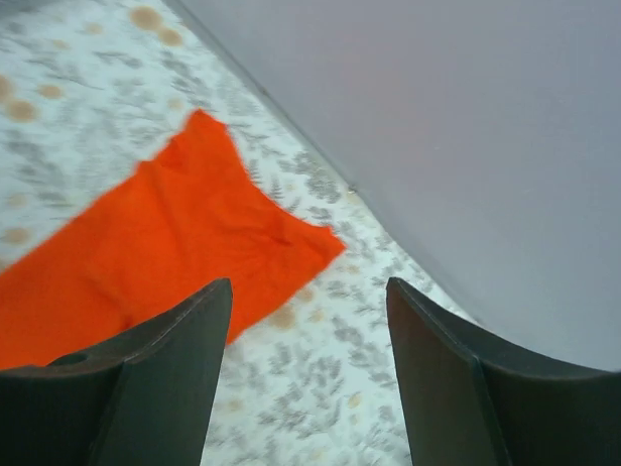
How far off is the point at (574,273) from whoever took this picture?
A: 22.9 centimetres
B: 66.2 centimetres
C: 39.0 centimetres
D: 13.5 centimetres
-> C: 39.0 centimetres
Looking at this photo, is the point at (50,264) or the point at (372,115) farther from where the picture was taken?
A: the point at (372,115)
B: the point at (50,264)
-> A: the point at (372,115)
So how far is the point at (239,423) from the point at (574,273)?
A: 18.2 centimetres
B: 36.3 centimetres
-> B: 36.3 centimetres
